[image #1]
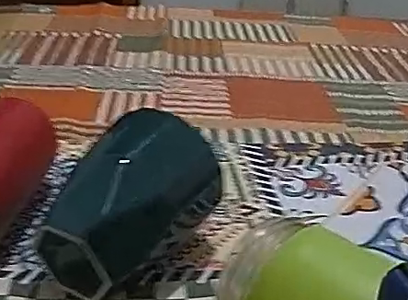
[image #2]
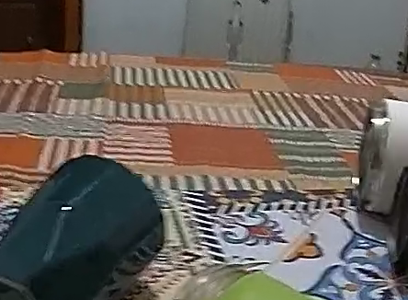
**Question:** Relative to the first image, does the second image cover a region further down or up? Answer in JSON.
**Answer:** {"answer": "up"}

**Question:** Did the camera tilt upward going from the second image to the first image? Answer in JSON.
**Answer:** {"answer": "no"}

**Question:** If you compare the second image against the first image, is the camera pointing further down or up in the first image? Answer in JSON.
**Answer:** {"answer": "down"}

